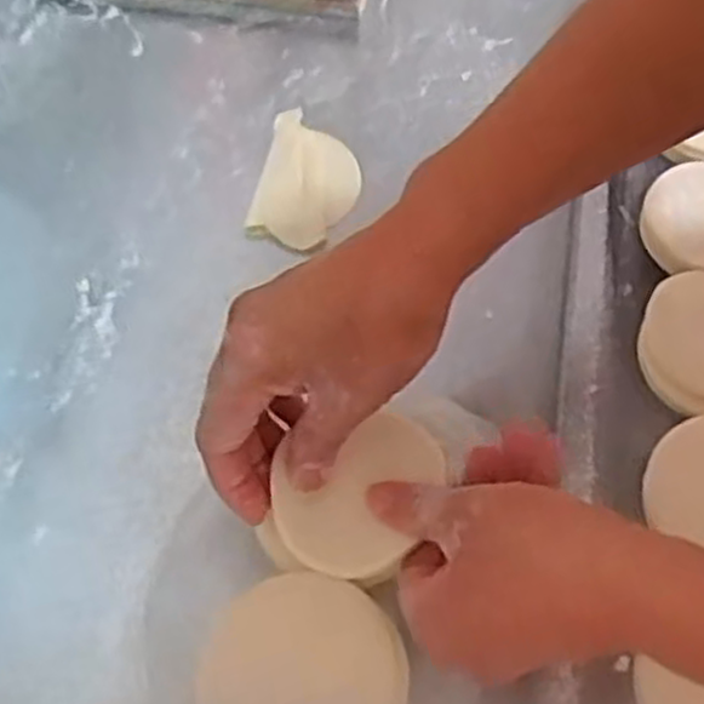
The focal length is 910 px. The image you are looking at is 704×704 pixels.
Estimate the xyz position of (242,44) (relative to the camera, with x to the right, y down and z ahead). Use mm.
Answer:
(-82, -236, 680)

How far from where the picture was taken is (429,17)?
69.2 centimetres

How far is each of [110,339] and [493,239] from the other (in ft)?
0.89

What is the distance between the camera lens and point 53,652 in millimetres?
481

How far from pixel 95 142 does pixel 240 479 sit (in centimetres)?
31.2

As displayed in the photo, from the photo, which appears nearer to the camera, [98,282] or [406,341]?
[406,341]

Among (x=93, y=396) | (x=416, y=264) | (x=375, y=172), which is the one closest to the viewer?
(x=416, y=264)

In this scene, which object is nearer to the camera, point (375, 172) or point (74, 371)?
point (74, 371)

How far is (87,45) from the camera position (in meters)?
0.67

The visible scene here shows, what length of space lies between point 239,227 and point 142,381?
0.405ft

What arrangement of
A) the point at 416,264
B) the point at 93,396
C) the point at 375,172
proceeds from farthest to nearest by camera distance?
1. the point at 375,172
2. the point at 93,396
3. the point at 416,264

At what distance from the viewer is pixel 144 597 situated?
0.49m

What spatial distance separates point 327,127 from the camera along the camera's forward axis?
0.63m

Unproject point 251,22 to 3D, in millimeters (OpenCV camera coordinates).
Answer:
(-77, -257, 690)

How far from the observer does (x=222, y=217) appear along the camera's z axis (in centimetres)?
60.8

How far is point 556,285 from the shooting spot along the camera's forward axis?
56.7cm

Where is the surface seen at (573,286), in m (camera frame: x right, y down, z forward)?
(0.142, -0.043, 0.566)

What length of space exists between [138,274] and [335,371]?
0.770 ft

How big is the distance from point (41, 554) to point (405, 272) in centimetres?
26.3

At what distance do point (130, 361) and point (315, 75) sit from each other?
0.26 metres

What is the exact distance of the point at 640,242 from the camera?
0.56 meters

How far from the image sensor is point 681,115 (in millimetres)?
379
